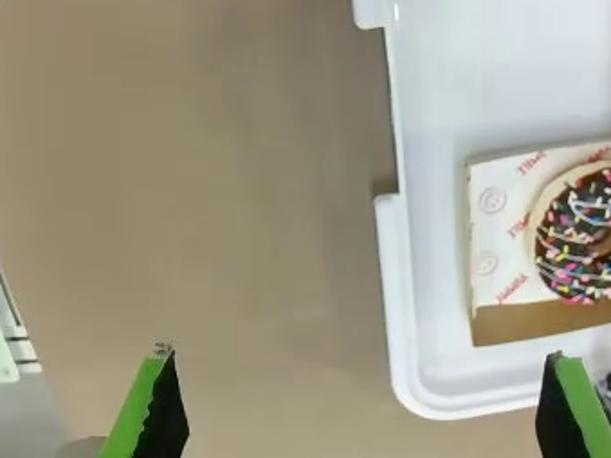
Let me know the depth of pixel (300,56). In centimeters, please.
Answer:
~35.8cm.
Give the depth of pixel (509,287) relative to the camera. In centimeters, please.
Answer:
~41.9cm.
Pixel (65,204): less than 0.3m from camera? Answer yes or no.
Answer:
No.
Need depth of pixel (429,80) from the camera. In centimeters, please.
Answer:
~35.6cm.
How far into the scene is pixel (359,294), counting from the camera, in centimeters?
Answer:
~42.9cm.
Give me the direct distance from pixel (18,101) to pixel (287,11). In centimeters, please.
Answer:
~17.2cm.
